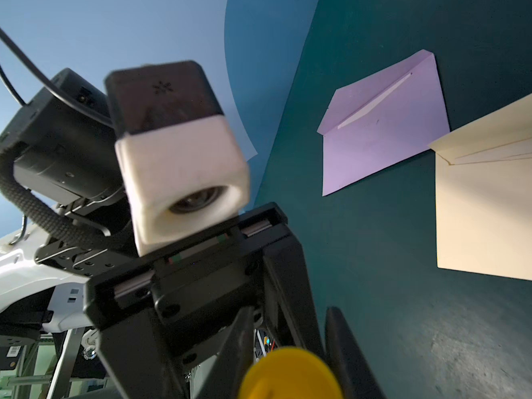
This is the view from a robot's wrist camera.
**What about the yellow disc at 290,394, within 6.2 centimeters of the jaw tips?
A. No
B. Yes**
B

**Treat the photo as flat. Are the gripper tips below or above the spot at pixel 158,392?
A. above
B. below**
A

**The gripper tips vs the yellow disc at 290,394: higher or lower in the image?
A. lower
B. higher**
B

